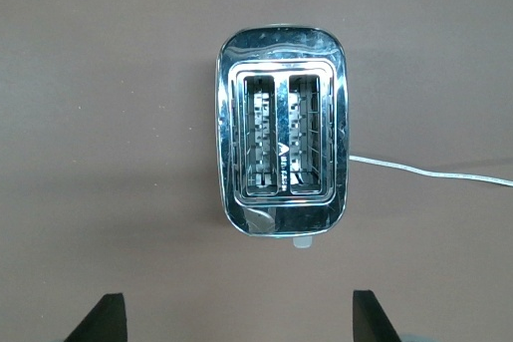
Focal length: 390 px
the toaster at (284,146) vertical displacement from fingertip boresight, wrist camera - 4 cm up
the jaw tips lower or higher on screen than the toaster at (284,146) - Lower
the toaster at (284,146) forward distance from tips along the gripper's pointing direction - 30 cm
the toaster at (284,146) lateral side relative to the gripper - Right
